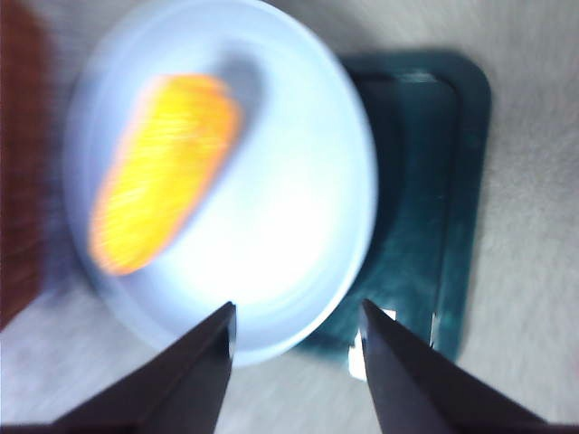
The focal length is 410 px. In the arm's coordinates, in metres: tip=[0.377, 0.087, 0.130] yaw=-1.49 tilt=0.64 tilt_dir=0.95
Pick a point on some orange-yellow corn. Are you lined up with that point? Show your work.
Orange-yellow corn: pixel (161, 168)
Where the gripper would land, going straight down: (390, 279)
Offset right in the picture ≈ -0.104 m
Offset up in the picture ≈ 0.056 m
Picture right, in the arm's axes = (cos(yaw), sin(yaw)) = (cos(-1.49), sin(-1.49)) = (0.081, -0.997)
Picture up, in the arm's axes = (-sin(yaw), cos(yaw)) = (0.997, 0.081)
Move = offset right × picture right + offset up × picture up = -0.104 × (0.081, -0.997) + 0.056 × (0.997, 0.081) = (0.047, 0.108) m
Goal = tip + move = (0.377, 0.087) + (0.047, 0.108) = (0.424, 0.195) m
Distance to move = √(0.047² + 0.108²) = 0.118 m
Lined up (within 0.02 m)? 0.118 ≥ 0.02, so no
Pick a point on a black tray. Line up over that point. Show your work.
Black tray: pixel (434, 181)
Where the gripper would land, going straight down: (390, 279)
Offset right in the picture ≈ 0.022 m
Offset up in the picture ≈ 0.048 m
Picture right, in the arm's axes = (cos(yaw), sin(yaw)) = (cos(-1.49), sin(-1.49)) = (0.081, -0.997)
Picture up, in the arm's axes = (-sin(yaw), cos(yaw)) = (0.997, 0.081)
Move = offset right × picture right + offset up × picture up = 0.022 × (0.081, -0.997) + 0.048 × (0.997, 0.081) = (0.050, -0.018) m
Goal = tip + move = (0.377, 0.087) + (0.050, -0.018) = (0.427, 0.069) m
Distance to move = √(0.050² + (-0.018)²) = 0.053 m
Lined up already (within 0.02 m)? 0.053 ≥ 0.02, so no
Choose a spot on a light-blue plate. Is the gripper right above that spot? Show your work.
Light-blue plate: pixel (298, 218)
Where the gripper would land, going straight down: (390, 279)
Offset right in the picture ≈ -0.049 m
Offset up in the picture ≈ 0.031 m
Picture right, in the arm's axes = (cos(yaw), sin(yaw)) = (cos(-1.49), sin(-1.49)) = (0.081, -0.997)
Picture up, in the arm's axes = (-sin(yaw), cos(yaw)) = (0.997, 0.081)
Move = offset right × picture right + offset up × picture up = -0.049 × (0.081, -0.997) + 0.031 × (0.997, 0.081) = (0.027, 0.051) m
Goal = tip + move = (0.377, 0.087) + (0.027, 0.051) = (0.404, 0.138) m
Distance to move = √(0.027² + 0.051²) = 0.058 m
Lined up (within 0.02 m)? 0.058 ≥ 0.02, so no
